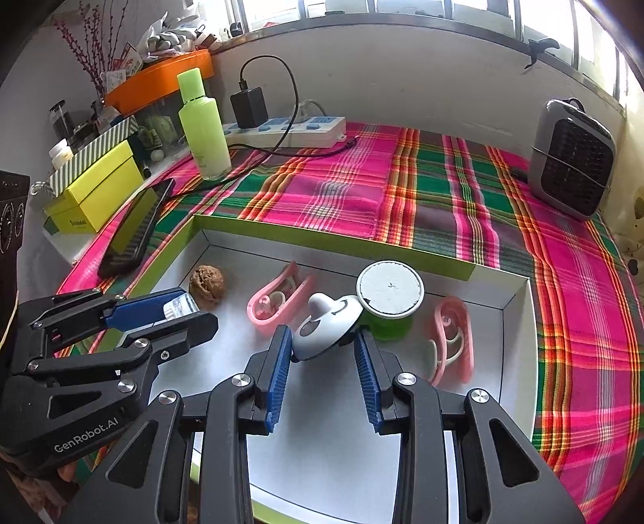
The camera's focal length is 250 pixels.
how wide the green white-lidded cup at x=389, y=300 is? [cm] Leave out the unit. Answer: 3.1
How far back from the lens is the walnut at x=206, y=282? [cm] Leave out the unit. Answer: 14.8
